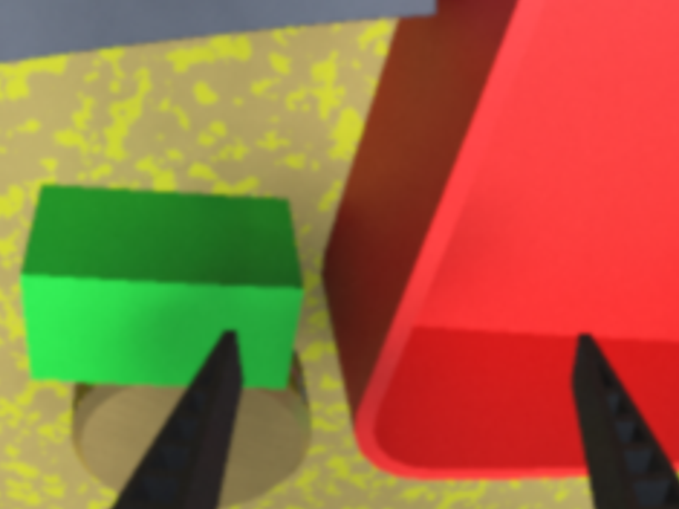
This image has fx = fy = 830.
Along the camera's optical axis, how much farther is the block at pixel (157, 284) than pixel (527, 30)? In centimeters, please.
6.2cm
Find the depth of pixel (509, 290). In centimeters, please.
30.0cm
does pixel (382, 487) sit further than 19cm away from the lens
yep
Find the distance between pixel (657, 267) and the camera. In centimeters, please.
30.6cm
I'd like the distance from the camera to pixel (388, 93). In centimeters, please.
23.0cm
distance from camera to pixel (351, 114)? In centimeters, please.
24.7cm
